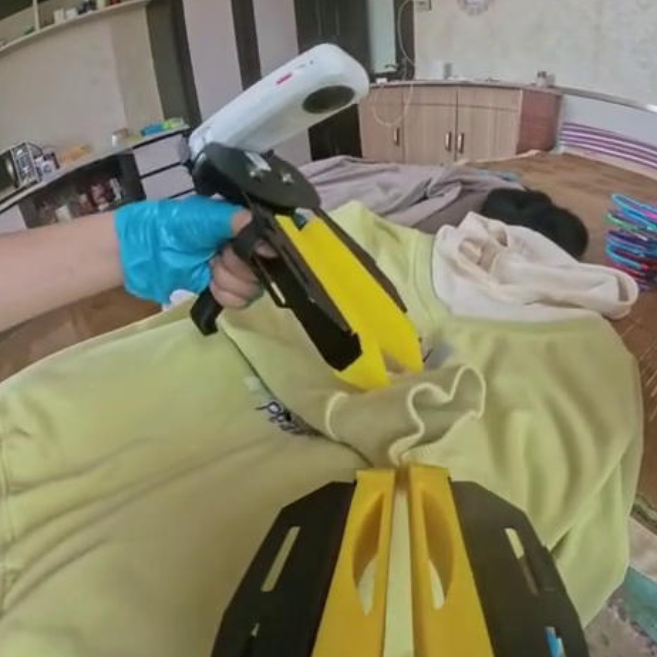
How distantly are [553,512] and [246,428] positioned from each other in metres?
0.269

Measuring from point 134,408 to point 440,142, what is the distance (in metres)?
2.576

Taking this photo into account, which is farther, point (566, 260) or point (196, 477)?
point (566, 260)

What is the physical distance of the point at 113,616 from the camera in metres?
0.151

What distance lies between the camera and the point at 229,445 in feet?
1.045

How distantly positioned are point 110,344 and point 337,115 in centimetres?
375.5

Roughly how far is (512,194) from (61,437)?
3.017 feet

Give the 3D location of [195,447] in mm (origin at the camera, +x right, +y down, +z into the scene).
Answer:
(-115, 93, 321)

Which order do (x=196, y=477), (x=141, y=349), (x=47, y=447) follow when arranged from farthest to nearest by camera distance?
(x=141, y=349), (x=47, y=447), (x=196, y=477)

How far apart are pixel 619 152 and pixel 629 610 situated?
8.325 ft

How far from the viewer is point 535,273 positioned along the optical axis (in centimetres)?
54.8

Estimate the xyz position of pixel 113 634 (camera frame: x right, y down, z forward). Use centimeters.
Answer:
(-11.6, 13.5, 14.3)

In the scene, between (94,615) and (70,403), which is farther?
(70,403)

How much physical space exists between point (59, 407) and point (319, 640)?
0.401 meters

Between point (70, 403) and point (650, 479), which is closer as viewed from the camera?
point (650, 479)

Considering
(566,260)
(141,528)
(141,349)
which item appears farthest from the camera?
(566,260)

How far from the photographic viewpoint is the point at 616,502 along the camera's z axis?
0.245 metres

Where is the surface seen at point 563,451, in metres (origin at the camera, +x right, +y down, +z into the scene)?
(0.197, 0.093, 0.284)

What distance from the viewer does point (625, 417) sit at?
297mm

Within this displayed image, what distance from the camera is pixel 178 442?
327 millimetres

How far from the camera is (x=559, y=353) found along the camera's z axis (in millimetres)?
401

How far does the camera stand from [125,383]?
39.0 cm

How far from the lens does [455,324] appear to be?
0.478m
